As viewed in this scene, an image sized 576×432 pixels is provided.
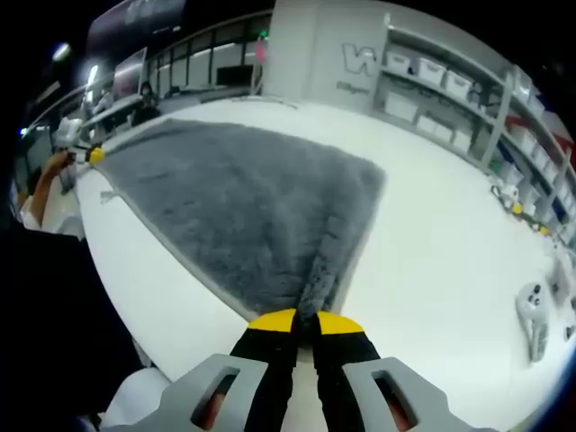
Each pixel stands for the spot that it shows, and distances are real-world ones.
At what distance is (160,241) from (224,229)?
66 mm

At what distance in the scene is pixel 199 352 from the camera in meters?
0.089

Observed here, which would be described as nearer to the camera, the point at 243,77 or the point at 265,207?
the point at 265,207

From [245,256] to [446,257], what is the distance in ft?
0.724

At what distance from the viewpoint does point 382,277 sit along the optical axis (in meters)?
0.150

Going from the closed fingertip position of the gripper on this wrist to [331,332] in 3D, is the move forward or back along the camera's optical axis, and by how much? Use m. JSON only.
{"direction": "back", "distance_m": 0.048}

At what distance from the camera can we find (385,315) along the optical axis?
0.409 ft

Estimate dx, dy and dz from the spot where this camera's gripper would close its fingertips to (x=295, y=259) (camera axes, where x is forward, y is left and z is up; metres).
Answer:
(0.024, 0.014, 0.027)

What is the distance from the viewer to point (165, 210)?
17.3cm

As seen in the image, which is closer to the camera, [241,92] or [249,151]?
[249,151]

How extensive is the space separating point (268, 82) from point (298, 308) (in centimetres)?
313.5

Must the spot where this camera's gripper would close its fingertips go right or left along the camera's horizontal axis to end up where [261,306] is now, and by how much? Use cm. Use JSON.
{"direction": "left", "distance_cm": 3.7}

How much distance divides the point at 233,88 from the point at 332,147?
2.610 metres

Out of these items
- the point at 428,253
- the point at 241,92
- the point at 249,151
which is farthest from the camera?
the point at 241,92

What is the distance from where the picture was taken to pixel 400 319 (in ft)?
0.401

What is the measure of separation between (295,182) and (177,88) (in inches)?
126.16

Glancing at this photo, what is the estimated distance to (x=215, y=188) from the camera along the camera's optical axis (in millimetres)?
208

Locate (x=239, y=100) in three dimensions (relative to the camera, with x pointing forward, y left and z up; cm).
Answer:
(86.4, 32.9, 68.5)

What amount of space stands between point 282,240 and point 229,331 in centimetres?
8.7

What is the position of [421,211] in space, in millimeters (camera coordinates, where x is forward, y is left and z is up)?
(240, -180, 19)

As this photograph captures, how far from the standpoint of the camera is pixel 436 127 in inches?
63.64

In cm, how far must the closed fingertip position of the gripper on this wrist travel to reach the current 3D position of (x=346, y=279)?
3.4

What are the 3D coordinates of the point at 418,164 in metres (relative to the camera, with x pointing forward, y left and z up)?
(0.407, -0.309, 0.154)

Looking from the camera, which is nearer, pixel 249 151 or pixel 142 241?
pixel 142 241

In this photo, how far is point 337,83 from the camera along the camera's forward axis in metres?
2.117

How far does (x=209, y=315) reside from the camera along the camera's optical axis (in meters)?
0.110

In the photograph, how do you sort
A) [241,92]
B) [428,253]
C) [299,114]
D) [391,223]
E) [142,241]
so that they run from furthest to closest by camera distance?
[241,92], [299,114], [391,223], [428,253], [142,241]
